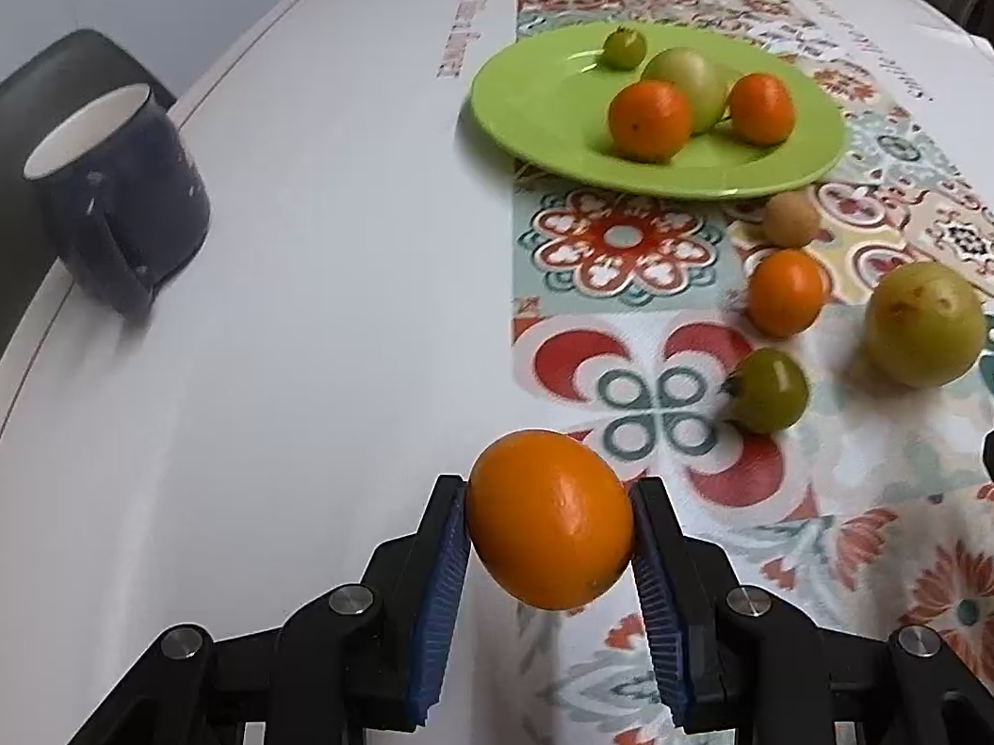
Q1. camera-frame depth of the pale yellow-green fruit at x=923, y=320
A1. 16.8 centimeters

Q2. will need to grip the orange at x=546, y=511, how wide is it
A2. 2.9 centimeters

